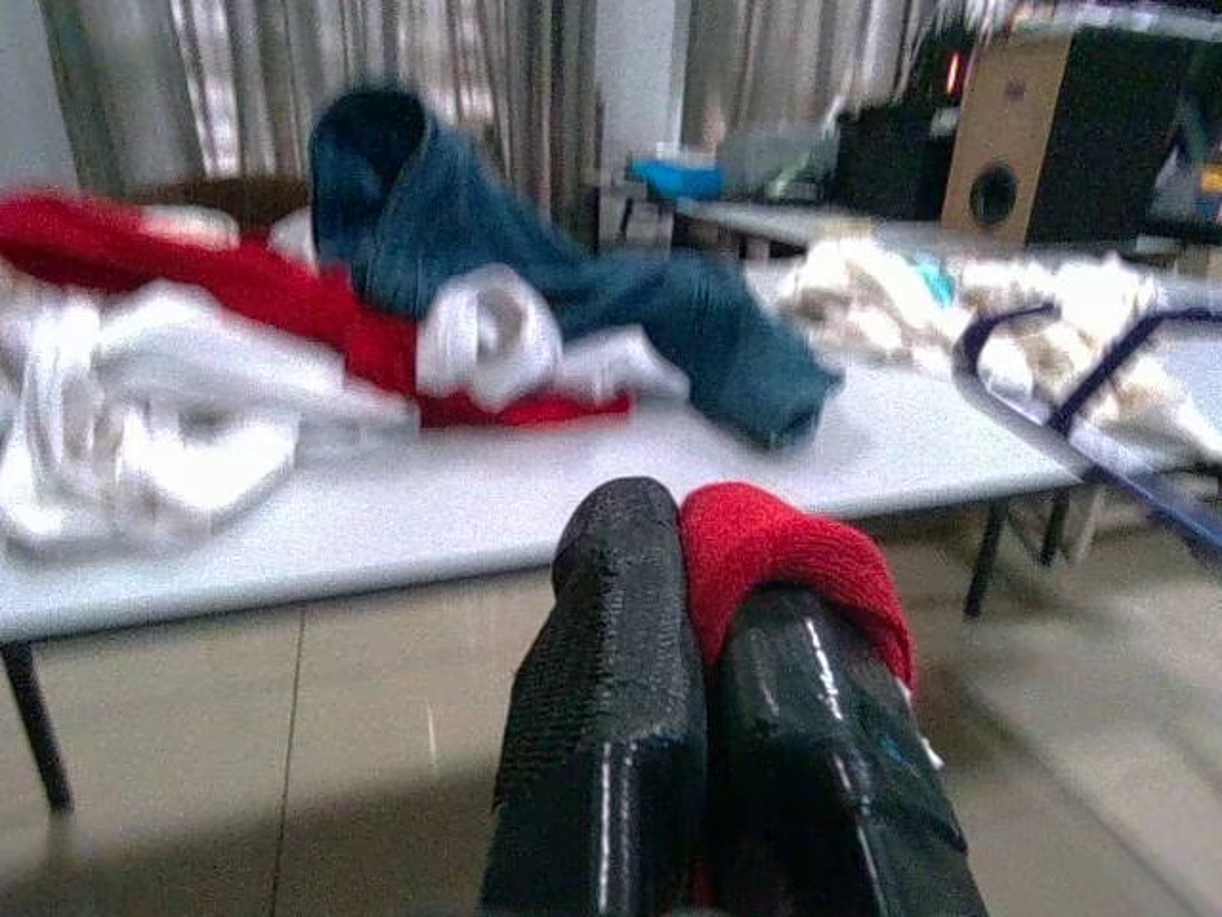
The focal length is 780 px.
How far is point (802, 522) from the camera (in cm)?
7.0
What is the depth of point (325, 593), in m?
0.35
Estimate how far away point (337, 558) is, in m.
0.37
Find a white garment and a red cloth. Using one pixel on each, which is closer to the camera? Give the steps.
White garment: at (163, 411), depth: about 42.0 cm
Red cloth: at (749, 539), depth: about 6.9 cm
Comparison: 6.9 < 42.0
Answer: red cloth
